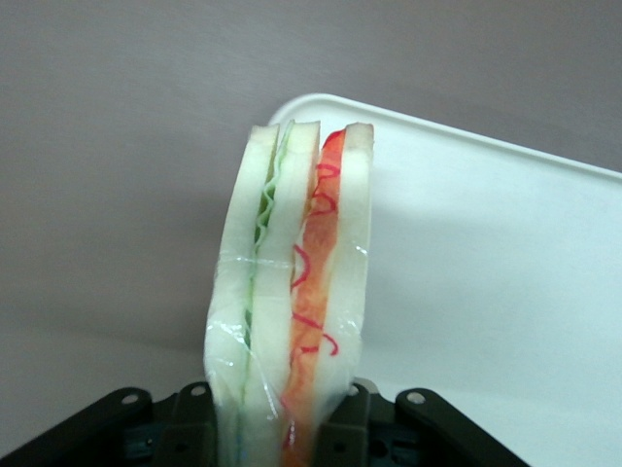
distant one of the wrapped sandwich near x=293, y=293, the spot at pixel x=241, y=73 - the spot at pixel x=241, y=73
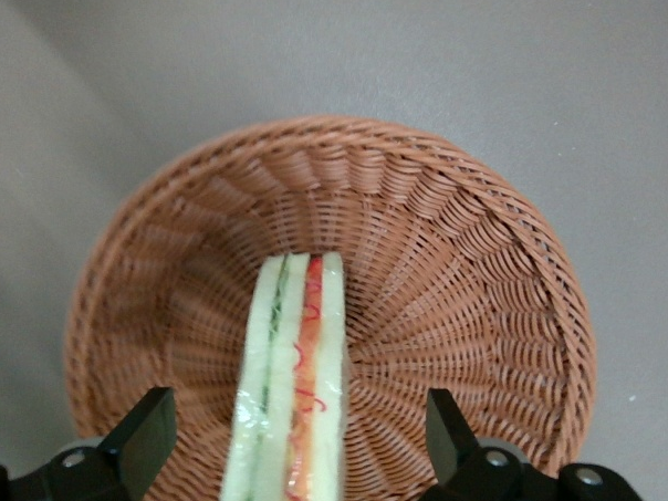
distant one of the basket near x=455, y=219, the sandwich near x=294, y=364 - the basket
